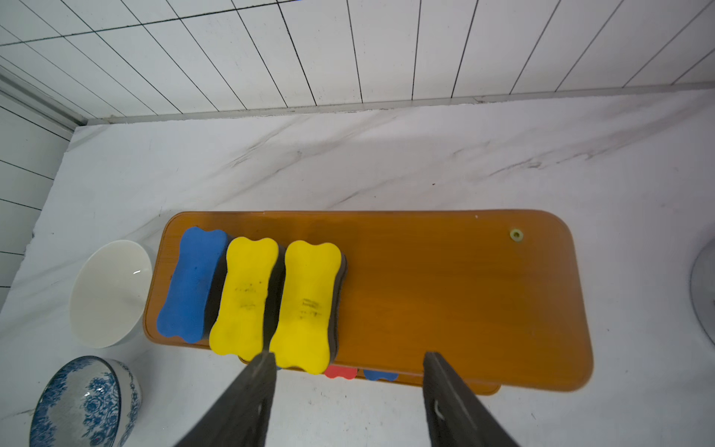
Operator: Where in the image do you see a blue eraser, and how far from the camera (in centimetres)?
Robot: (191, 282), 17 cm
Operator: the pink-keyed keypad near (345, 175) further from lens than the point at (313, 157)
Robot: can't see any pink-keyed keypad
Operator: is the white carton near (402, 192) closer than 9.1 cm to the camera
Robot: not in frame
